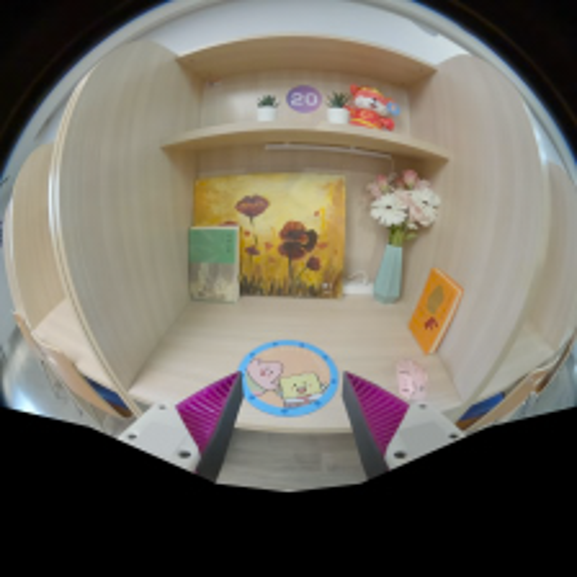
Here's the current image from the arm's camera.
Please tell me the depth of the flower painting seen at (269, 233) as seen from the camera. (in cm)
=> 69.2 cm
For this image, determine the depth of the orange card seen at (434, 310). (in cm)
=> 47.6 cm
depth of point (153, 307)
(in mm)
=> 508 mm
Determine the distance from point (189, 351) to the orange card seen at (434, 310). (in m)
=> 0.620 m
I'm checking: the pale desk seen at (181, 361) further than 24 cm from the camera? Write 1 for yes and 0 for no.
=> 1
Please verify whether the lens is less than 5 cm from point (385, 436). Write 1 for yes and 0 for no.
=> 0
